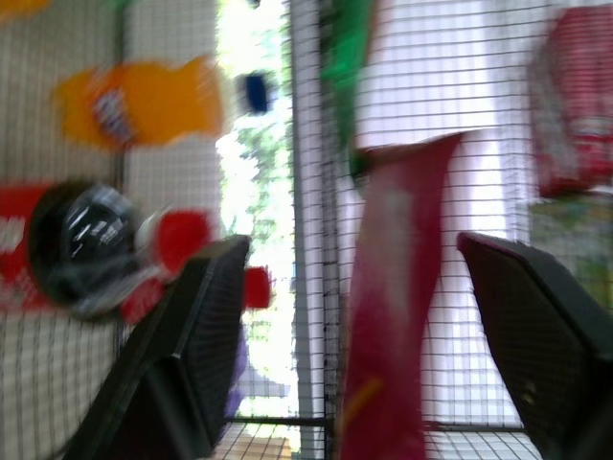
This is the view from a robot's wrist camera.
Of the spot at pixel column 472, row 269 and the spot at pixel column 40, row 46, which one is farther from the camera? The spot at pixel column 40, row 46 is the farther one.
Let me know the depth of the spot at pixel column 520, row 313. I'd estimate 7.4 cm.
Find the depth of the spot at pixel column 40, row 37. Estimated at 30.6 cm.
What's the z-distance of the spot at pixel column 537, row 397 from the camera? It's roughly 7.0 cm from the lens.
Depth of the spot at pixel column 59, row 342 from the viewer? It's 31.5 cm away.
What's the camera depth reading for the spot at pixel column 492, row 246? I'd estimate 8.6 cm.
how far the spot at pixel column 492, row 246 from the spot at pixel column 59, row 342 roughly 34.7 cm
